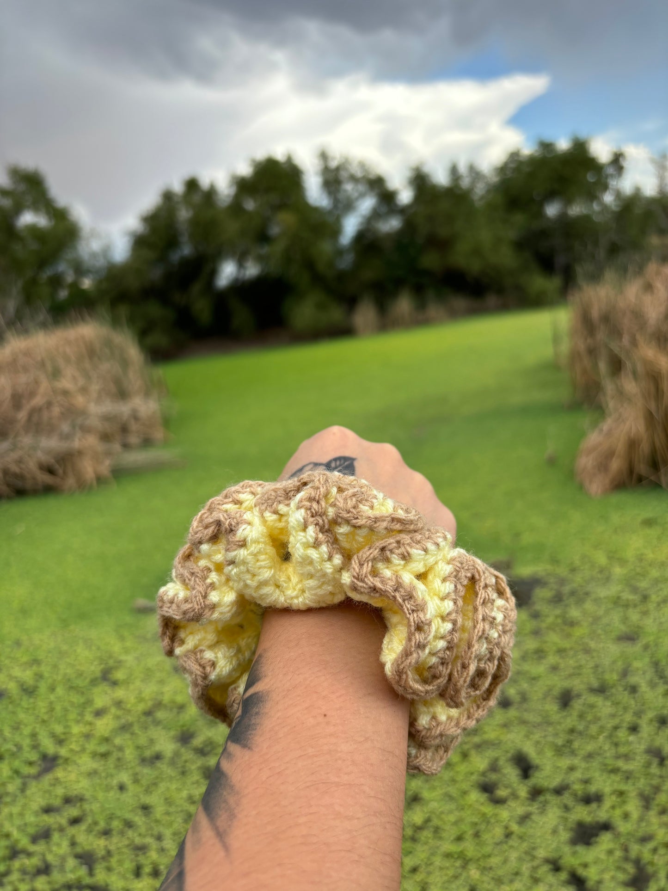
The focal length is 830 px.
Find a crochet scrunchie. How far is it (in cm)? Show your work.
Location: (328, 570)
Edge pixels: (179, 551), (510, 648)
Span in the image = sqrt((510 - 179)^2 + (648 - 551)^2) = 345 px
True span ≈ 13.5 cm
Distance from the camera = focal length * true span / span in the image = 830 * 13.5 / 345 = 32.5 cm
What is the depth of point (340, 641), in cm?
32.1
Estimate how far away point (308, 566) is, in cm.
32.3
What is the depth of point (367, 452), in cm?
42.4
